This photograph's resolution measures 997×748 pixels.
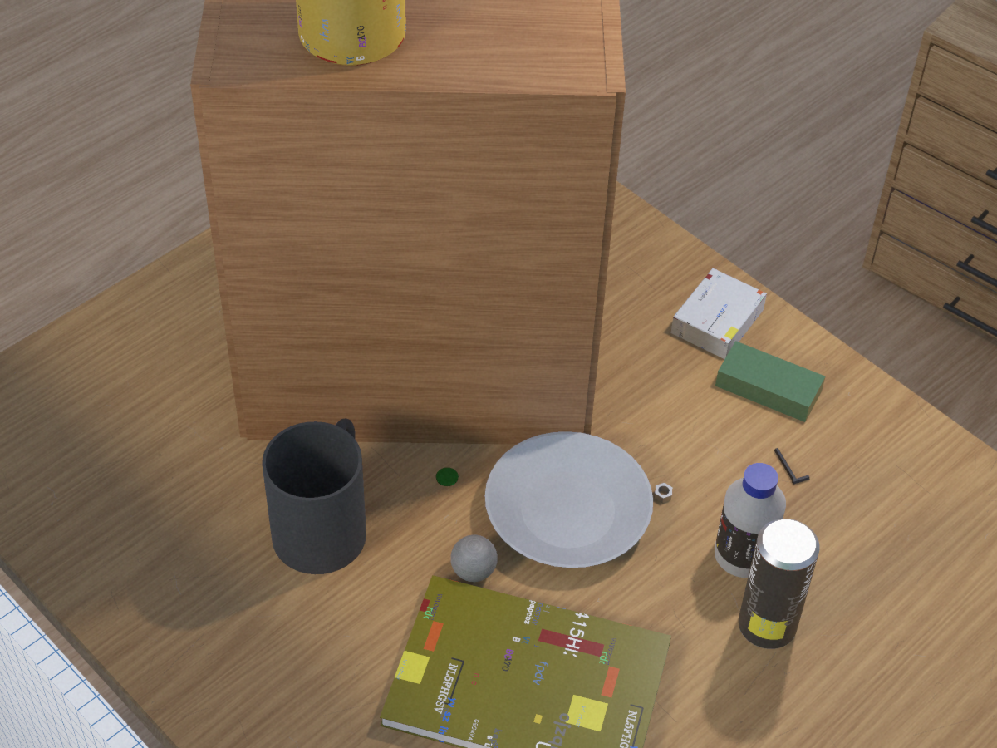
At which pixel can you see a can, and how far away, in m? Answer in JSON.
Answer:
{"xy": [778, 583], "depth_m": 1.495}

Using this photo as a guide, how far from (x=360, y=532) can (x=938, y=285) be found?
68.42 inches

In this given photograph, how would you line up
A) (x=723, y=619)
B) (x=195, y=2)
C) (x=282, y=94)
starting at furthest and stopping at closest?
(x=195, y=2) → (x=723, y=619) → (x=282, y=94)

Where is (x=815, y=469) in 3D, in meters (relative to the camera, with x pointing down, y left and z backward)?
(0.092, -0.308, -1.711)

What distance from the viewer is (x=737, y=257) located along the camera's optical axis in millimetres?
3195

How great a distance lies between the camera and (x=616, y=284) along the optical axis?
1864mm

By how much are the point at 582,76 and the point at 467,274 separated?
8.91 inches

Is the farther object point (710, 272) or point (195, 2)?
point (195, 2)

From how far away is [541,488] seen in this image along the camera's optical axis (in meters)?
1.683

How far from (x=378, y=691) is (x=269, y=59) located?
551 mm

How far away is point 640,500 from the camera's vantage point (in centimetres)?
166.0

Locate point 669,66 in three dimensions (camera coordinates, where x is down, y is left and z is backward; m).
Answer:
(-0.618, -0.343, -3.536)

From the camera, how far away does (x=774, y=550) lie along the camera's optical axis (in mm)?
1485

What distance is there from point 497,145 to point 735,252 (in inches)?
72.12

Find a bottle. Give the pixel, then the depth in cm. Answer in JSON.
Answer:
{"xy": [747, 517], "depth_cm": 156.4}

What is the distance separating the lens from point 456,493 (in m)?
1.682

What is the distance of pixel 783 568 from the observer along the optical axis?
58.20 inches

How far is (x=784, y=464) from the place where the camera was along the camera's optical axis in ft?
5.606

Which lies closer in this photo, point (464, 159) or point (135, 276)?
point (464, 159)
